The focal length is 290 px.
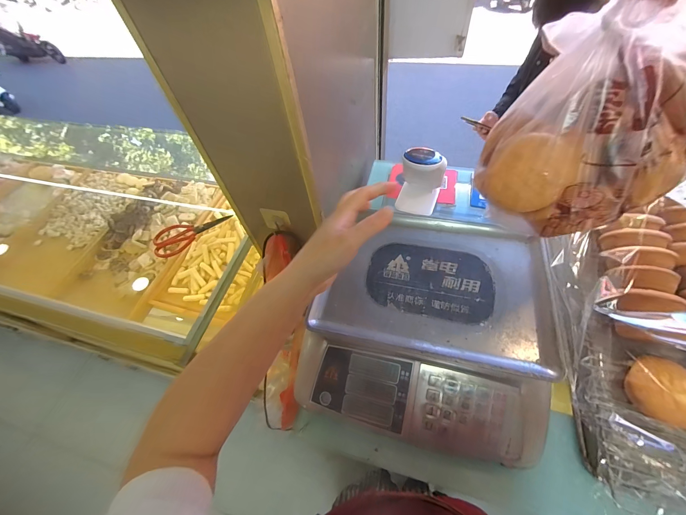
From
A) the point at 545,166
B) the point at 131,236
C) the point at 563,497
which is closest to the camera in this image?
the point at 545,166

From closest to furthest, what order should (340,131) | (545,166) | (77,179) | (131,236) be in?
(545,166), (340,131), (131,236), (77,179)

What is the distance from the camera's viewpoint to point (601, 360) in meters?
0.42

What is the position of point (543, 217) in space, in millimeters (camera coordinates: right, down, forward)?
(208, -41, 298)

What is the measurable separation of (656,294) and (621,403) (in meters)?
0.15

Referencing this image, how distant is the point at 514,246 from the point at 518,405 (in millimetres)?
239

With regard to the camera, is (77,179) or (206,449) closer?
(206,449)

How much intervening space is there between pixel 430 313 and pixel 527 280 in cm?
15.7

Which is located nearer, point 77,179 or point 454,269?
point 454,269

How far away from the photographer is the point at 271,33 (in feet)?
0.96

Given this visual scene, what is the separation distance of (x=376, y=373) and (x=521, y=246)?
31.2cm

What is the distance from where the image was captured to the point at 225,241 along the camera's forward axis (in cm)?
94.4

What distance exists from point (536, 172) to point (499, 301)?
205mm

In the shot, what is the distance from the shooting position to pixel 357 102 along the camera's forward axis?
0.59 meters

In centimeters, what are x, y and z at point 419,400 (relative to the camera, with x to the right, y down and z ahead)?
(10.6, 19.8, 40.1)

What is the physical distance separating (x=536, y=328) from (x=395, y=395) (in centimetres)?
21.3

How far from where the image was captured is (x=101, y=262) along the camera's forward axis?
964 mm

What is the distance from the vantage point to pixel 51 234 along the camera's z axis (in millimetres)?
1088

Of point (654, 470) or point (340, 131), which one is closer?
point (654, 470)

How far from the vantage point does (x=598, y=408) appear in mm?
380

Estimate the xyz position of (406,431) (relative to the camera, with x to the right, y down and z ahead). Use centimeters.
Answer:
(8.9, 24.3, 40.3)

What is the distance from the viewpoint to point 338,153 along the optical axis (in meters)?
0.62

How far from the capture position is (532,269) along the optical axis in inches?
17.20
